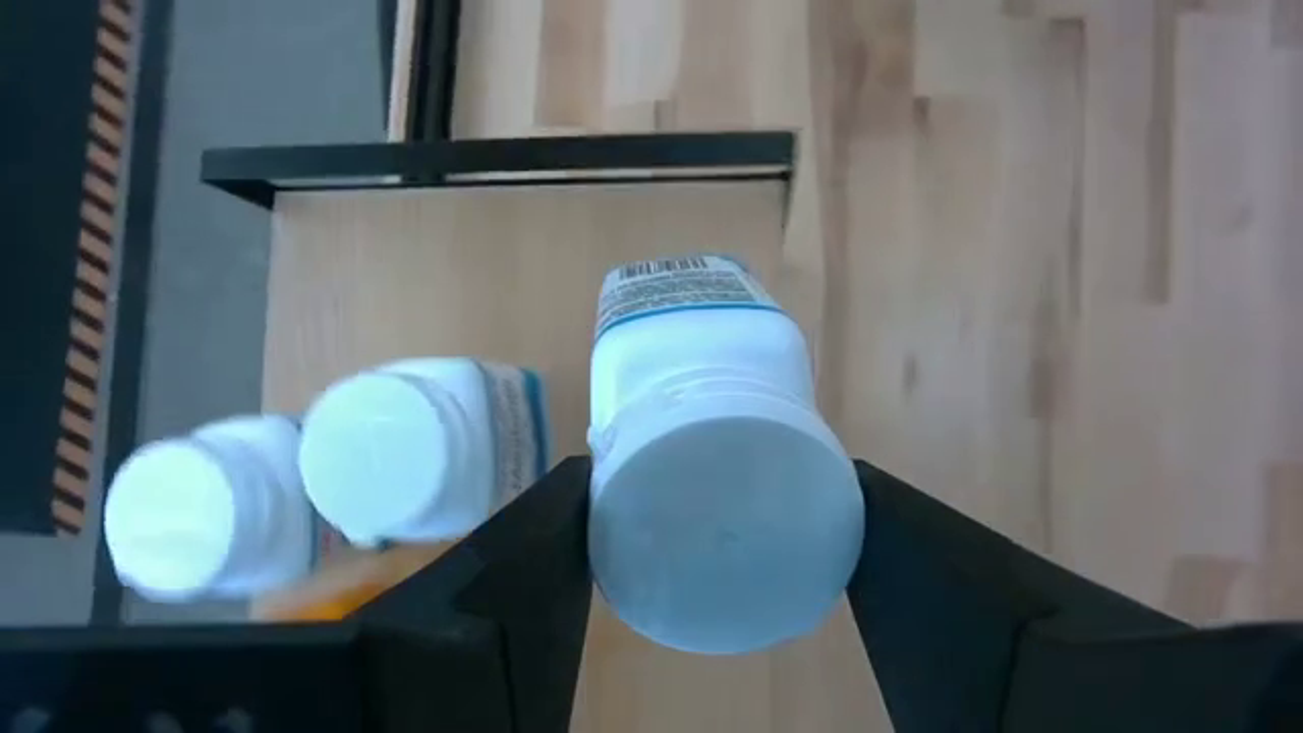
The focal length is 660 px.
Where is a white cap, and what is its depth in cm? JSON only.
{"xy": [381, 450], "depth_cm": 15.5}
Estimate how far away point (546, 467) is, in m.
0.229
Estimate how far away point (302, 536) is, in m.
0.187
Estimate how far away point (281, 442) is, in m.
0.185
